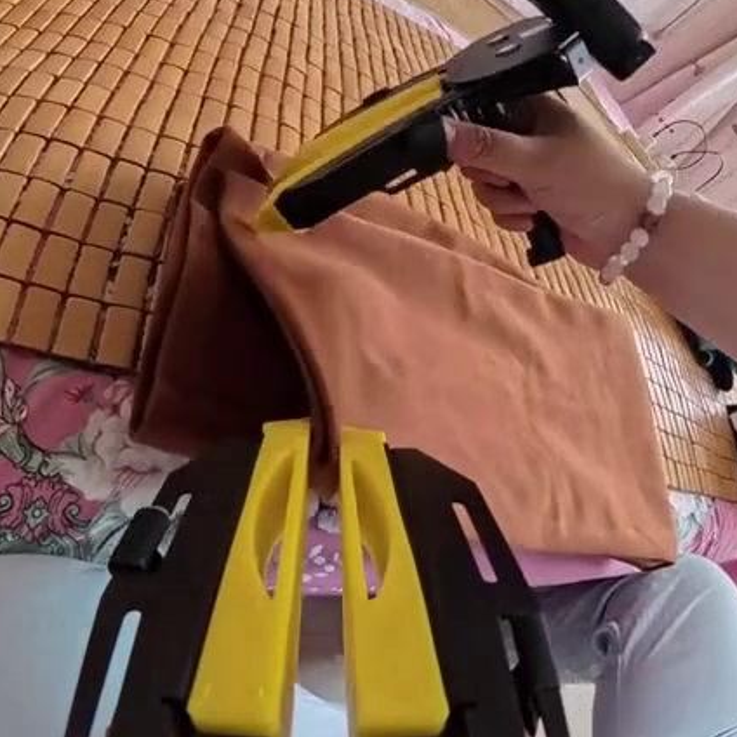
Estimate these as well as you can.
The camera depth at the surface at 115,19 is 14.9 inches.
The depth of the surface at 254,699 is 2.2 inches.
Measured in 3D, the distance from the surface at 44,499 to the surface at 475,145 is 10.8 inches.
The z-distance from the camera to the surface at 44,499 is 8.3 inches.
